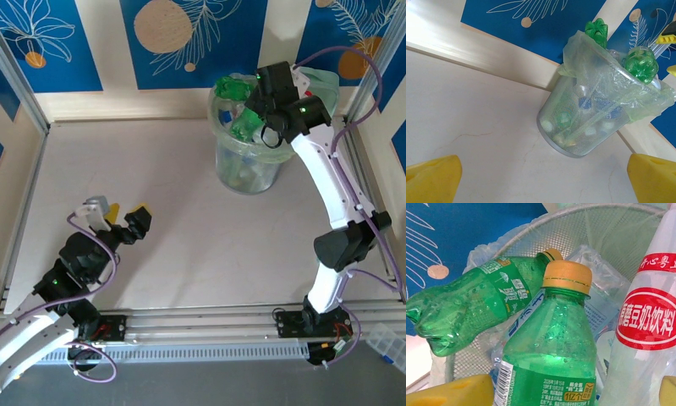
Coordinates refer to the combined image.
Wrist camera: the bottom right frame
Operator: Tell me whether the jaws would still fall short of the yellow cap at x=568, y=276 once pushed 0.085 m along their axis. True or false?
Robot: False.
